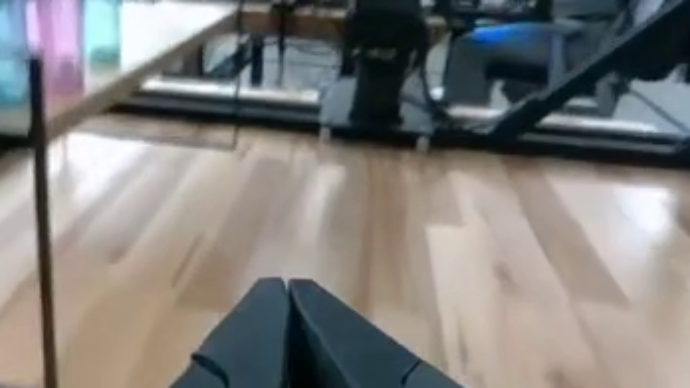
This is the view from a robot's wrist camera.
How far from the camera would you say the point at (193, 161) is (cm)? About 63.7cm from the camera.
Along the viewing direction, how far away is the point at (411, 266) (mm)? Somewhere near 486mm.
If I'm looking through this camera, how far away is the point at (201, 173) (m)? The point at (201, 173) sits about 0.611m away.
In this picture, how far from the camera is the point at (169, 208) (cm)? Depth: 52.9cm.
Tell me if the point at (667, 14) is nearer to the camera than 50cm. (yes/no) No.
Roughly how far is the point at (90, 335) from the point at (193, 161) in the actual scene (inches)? About 11.8in apart.
